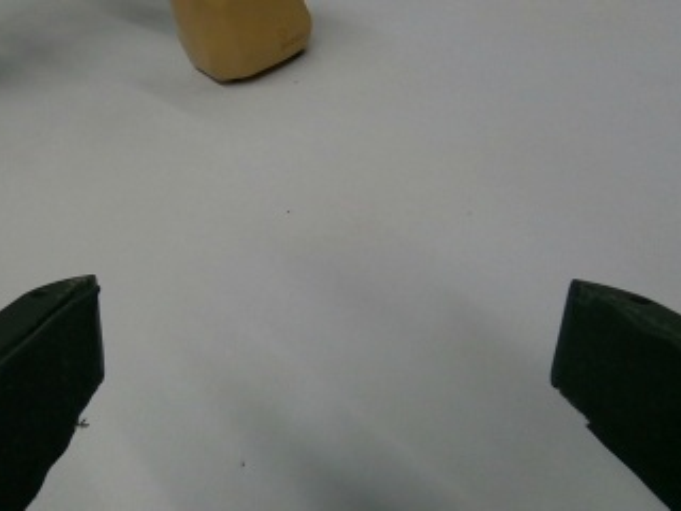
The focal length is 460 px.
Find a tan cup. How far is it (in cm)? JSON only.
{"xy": [241, 37], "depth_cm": 26.8}
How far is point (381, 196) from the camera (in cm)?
20.6
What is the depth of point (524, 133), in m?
0.215
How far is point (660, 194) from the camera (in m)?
0.179
